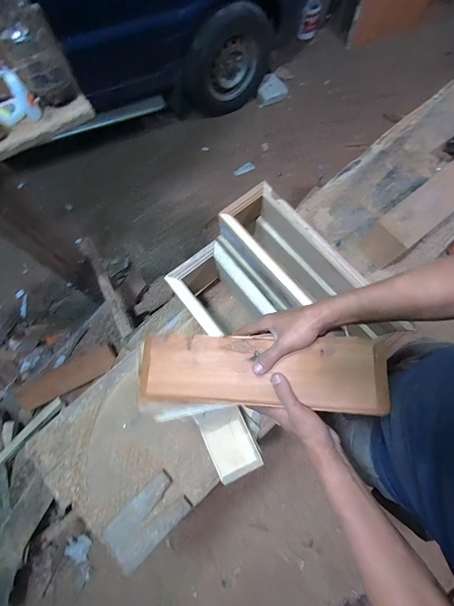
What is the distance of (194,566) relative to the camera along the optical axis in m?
1.17

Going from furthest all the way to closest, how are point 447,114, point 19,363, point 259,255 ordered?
point 19,363, point 447,114, point 259,255

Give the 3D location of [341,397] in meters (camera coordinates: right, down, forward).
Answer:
(0.167, 0.138, 0.405)

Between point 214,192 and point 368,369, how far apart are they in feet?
5.77

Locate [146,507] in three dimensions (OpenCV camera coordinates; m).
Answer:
(-0.204, 0.518, 0.708)

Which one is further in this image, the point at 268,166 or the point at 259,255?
the point at 268,166

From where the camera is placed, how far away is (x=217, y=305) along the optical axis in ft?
2.75

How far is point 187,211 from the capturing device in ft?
6.20

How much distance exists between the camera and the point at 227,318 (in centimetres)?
81.3

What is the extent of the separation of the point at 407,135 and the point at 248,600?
191.1cm

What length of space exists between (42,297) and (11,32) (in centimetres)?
162.7

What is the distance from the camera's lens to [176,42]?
168.6cm

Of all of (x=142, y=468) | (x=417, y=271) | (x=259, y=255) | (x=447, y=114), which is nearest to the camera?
(x=417, y=271)

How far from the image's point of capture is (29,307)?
169.3 centimetres

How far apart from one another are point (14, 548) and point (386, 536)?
1.46 m

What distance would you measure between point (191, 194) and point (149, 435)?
163.4 cm

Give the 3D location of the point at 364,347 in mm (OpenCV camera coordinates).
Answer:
(202, 66, 408)

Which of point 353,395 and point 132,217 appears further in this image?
point 132,217

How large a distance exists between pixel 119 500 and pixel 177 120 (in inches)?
90.30

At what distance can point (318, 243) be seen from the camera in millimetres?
655

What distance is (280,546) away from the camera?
1193 millimetres

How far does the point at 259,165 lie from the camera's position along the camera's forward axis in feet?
6.76

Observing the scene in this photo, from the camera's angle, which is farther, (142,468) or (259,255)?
(142,468)
